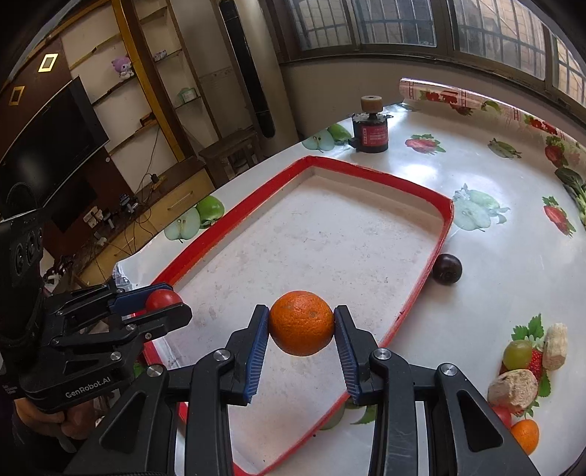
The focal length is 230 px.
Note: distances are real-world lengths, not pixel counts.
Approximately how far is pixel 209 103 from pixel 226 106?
6.82 inches

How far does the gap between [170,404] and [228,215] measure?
0.709 ft

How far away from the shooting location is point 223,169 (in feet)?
4.80

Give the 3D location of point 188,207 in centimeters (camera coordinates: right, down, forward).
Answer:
(-81.8, -24.6, 165.6)

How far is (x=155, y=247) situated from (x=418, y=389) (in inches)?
12.88

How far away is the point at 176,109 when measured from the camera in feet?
4.95

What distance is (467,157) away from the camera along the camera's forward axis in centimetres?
28.5

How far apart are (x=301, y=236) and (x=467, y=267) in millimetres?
174

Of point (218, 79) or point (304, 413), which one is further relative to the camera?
point (218, 79)

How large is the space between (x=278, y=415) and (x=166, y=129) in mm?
2064

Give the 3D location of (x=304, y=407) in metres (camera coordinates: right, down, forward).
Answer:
(0.007, 0.120, 0.130)

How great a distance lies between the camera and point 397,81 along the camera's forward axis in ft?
3.46

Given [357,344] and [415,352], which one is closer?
[357,344]

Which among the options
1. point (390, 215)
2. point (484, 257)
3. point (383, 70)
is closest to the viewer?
point (484, 257)

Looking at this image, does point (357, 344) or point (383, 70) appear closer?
point (357, 344)

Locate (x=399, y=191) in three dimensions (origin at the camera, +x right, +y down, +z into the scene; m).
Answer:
(0.120, -0.054, 0.237)

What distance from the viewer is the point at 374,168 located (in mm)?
309

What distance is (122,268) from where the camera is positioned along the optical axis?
255 millimetres

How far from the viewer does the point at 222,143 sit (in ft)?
4.82

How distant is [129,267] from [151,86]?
184.1cm

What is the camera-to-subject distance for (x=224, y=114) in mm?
1795

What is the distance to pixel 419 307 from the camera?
0.16 m

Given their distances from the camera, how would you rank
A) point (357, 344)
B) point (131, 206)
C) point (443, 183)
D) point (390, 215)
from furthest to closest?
point (131, 206), point (443, 183), point (390, 215), point (357, 344)
